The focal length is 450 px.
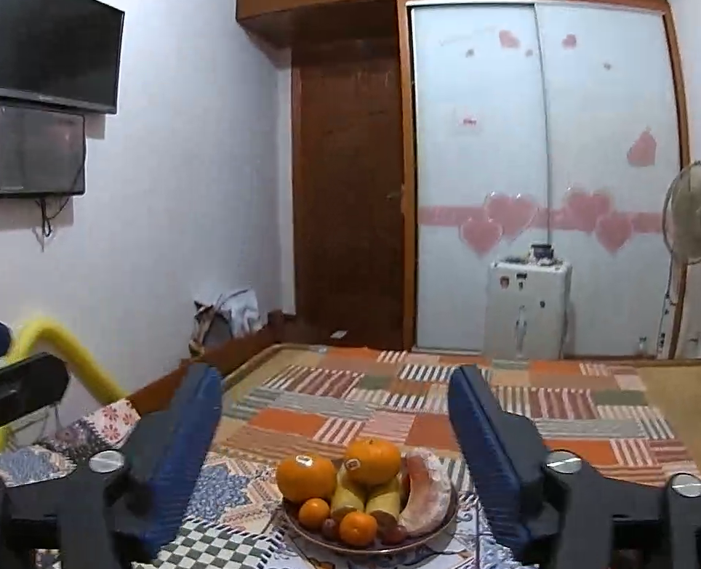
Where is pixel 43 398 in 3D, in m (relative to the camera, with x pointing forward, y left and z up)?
(0.131, 0.110, -0.043)

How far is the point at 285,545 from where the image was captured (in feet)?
1.370

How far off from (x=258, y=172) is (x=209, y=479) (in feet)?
8.329

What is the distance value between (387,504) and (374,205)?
8.799 ft

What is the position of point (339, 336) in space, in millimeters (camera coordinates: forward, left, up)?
(3089, 77, -360)

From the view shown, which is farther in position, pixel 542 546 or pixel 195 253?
pixel 195 253

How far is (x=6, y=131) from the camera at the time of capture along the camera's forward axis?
3.313ft

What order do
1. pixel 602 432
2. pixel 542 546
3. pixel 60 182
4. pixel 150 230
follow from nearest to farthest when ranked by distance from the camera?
pixel 542 546 < pixel 602 432 < pixel 60 182 < pixel 150 230

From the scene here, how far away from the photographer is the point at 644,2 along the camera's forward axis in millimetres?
1704

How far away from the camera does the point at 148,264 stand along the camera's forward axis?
6.088 feet

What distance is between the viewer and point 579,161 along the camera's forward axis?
203.3 cm

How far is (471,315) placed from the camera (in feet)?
7.675

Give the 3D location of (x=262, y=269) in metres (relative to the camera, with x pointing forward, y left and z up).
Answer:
(2.973, 0.585, 0.096)

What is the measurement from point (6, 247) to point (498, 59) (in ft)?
7.752

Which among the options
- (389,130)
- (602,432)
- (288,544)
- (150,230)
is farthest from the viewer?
(389,130)

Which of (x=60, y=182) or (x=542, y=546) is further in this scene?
(x=60, y=182)

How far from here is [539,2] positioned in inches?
75.34

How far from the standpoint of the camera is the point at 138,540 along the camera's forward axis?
0.216 feet

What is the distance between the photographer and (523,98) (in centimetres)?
207.0

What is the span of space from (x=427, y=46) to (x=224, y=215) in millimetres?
1478

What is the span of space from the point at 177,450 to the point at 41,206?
156.8 centimetres

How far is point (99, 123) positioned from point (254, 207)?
137.7cm
